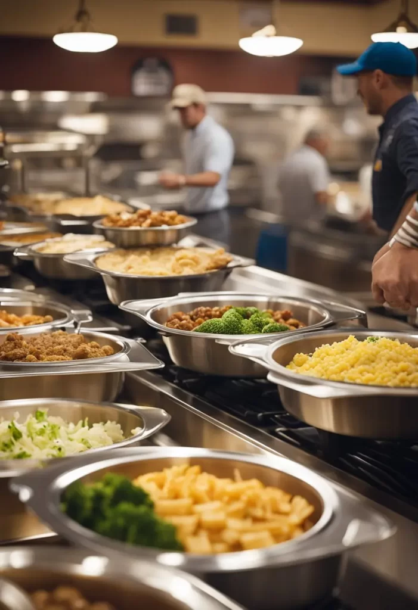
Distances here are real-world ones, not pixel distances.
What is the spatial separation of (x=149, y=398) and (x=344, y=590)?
1051mm

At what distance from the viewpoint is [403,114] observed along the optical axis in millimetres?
4016

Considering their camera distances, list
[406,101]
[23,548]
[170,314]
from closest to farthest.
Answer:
1. [23,548]
2. [170,314]
3. [406,101]

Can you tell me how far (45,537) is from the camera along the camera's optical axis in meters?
1.59

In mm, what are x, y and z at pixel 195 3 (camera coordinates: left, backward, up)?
(154, -9320, 3378)

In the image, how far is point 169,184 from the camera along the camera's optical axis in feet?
18.6

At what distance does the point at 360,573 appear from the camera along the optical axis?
1354mm

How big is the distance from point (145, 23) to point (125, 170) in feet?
5.50

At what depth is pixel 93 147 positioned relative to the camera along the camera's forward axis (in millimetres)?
8812

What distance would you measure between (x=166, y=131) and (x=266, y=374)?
756 centimetres

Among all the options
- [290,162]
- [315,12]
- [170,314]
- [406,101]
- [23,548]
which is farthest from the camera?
[315,12]

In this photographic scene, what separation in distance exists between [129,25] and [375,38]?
5.71 metres

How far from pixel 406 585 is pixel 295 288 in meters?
2.04

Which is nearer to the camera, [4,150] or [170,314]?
[170,314]

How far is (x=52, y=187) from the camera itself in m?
7.98

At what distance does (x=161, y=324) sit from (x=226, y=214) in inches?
146

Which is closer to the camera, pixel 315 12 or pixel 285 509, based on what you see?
pixel 285 509

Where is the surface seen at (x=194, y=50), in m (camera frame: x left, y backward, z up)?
(0.17, -9.94, 3.05)

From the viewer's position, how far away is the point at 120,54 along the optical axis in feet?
31.6

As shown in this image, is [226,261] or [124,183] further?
[124,183]

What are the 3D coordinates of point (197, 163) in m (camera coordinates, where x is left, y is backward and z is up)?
(0.09, -6.57, 1.12)

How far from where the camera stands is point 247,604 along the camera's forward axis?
46.3 inches

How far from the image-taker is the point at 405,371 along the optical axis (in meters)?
1.75
